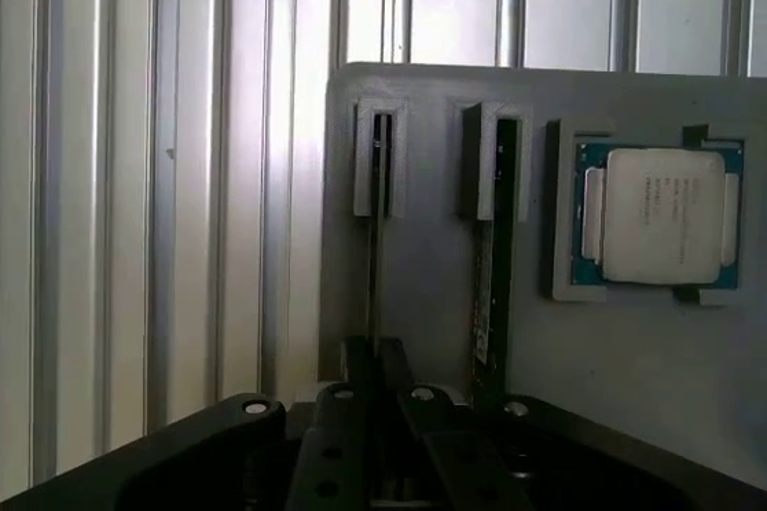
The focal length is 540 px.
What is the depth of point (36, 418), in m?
0.19
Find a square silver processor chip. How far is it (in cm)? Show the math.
Location: (665, 194)
Opposite edges: (660, 283), (666, 148)
Span in the image = √((666 - 660)² + (283 - 148)²) = 135 px
Real span ≈ 4.3 cm
Depth = focal length × real span / span in the image = 540 × 4.3 / 135 = 17.2 cm
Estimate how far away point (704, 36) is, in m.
0.19
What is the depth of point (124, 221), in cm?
18.7
